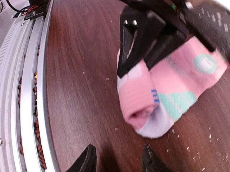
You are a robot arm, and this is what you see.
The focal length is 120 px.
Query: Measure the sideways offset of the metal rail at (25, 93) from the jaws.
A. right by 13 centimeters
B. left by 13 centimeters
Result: B
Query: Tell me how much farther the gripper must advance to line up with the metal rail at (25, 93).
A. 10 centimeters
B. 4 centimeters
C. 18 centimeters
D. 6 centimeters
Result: D
